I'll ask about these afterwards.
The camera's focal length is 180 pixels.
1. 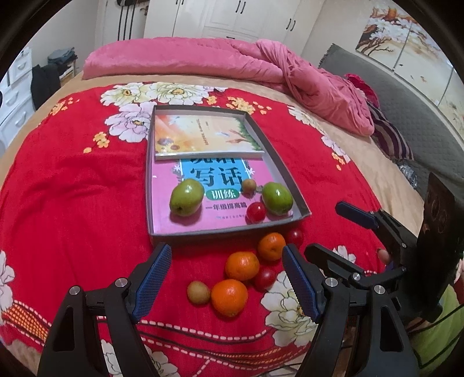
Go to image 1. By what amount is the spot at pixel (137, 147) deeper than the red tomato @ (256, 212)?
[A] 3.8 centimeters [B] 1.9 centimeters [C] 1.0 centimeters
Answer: [A] 3.8 centimeters
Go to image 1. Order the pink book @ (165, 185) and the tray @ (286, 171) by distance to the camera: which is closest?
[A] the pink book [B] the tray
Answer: [A] the pink book
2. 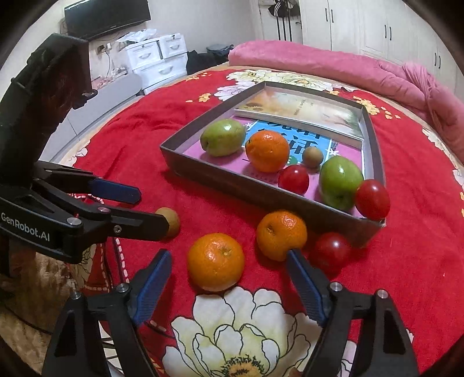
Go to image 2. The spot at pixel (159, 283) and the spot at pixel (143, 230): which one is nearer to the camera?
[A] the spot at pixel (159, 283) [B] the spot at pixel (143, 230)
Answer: [A] the spot at pixel (159, 283)
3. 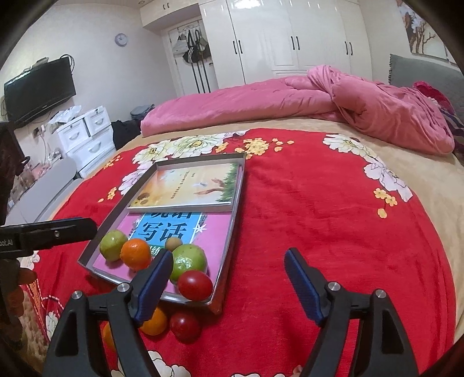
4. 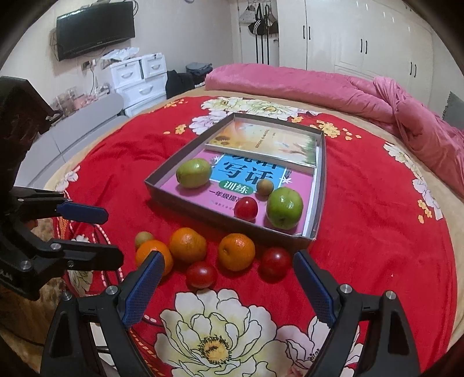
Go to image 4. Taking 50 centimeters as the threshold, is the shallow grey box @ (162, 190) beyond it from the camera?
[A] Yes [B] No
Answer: [B] No
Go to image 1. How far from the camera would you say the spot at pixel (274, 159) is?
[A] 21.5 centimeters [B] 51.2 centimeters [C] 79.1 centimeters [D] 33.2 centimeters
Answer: [D] 33.2 centimeters
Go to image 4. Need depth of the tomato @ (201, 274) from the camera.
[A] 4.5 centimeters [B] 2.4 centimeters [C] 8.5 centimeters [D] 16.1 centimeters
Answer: [D] 16.1 centimeters
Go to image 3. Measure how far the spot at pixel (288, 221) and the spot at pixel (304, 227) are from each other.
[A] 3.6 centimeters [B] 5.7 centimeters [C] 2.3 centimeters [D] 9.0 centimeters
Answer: [C] 2.3 centimeters
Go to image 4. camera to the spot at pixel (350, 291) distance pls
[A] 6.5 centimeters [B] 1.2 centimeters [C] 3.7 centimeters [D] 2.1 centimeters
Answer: [A] 6.5 centimeters
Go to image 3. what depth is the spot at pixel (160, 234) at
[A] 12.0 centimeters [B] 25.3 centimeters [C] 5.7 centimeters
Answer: [B] 25.3 centimeters
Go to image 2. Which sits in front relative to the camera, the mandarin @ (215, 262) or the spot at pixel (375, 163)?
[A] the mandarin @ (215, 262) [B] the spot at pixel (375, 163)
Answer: [A] the mandarin @ (215, 262)
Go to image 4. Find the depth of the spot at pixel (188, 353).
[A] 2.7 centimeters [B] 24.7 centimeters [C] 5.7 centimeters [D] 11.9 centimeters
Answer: [D] 11.9 centimeters
